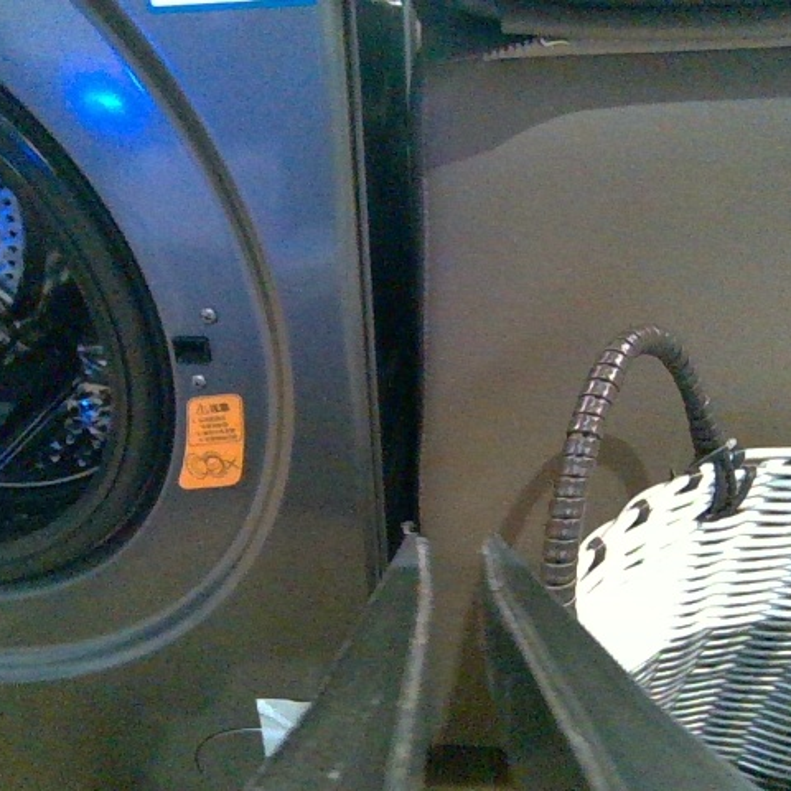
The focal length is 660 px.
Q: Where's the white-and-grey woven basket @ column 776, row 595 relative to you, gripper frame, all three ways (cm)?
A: It's 20.4 centimetres right, 19.6 centimetres down and 17.7 centimetres forward.
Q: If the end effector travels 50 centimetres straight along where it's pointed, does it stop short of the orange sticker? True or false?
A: false
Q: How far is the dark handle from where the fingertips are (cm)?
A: It's 13.4 centimetres.
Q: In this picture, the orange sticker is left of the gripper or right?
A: From what I can see, left.
